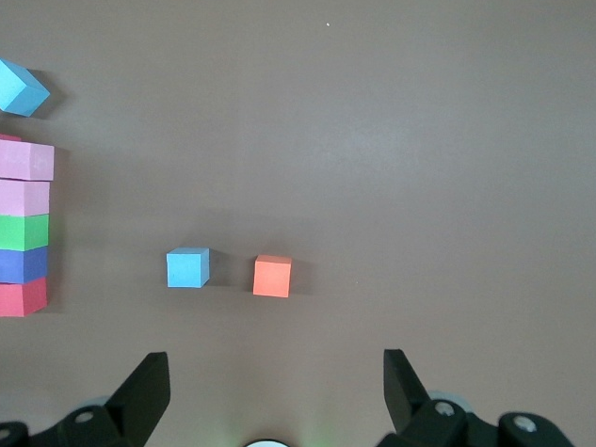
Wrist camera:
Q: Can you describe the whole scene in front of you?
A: A plain grey surface fills the view, with a light blue cube and an orange cube sitting apart from each other near the middle. Along the left edge, pink, green, blue and red cubes are lined up touching one another, and another light blue cube sits tilted above them. My black gripper fingers are open at the bottom of the view.
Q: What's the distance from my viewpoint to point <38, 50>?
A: 64.7 centimeters
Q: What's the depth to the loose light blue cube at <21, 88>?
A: 59.7 centimeters
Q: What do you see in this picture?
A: I see colourful cubes on a plain grey surface, with a row of them at the left edge and the two dark fingers of my gripper at the bottom.
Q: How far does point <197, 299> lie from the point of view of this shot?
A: 69.7 centimeters
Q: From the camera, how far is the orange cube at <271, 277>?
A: 63.1 centimeters
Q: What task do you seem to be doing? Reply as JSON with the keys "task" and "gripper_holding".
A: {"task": "probably picking up and arranging or stacking coloured cubes", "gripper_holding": "nothing visible"}
